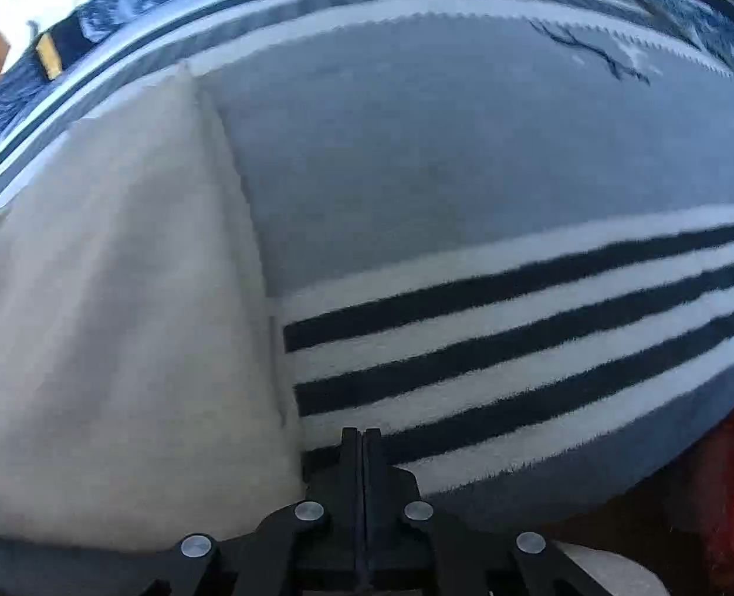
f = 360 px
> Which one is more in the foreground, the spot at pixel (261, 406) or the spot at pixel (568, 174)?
The spot at pixel (261, 406).
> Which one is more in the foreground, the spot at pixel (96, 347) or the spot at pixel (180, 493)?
The spot at pixel (180, 493).
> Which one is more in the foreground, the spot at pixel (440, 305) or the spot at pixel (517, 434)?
The spot at pixel (517, 434).
